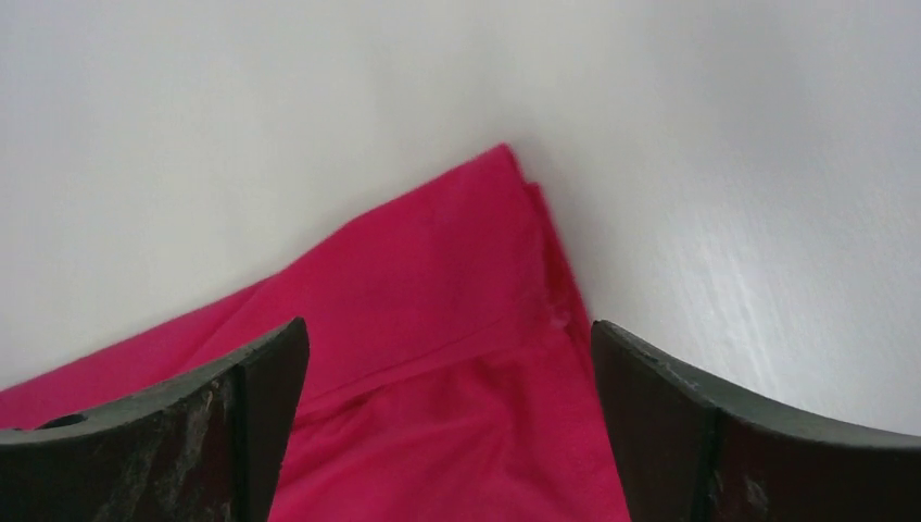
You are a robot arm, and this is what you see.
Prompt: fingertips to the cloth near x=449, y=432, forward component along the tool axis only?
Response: approximately 1.6 centimetres

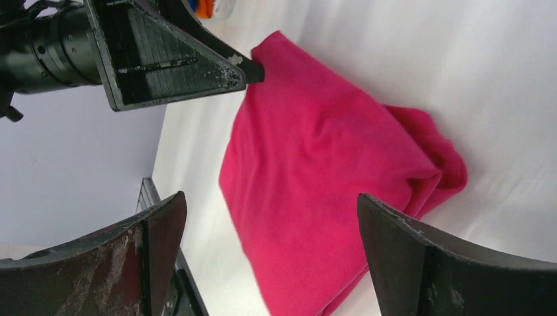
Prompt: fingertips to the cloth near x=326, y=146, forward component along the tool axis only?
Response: approximately 6.6 centimetres

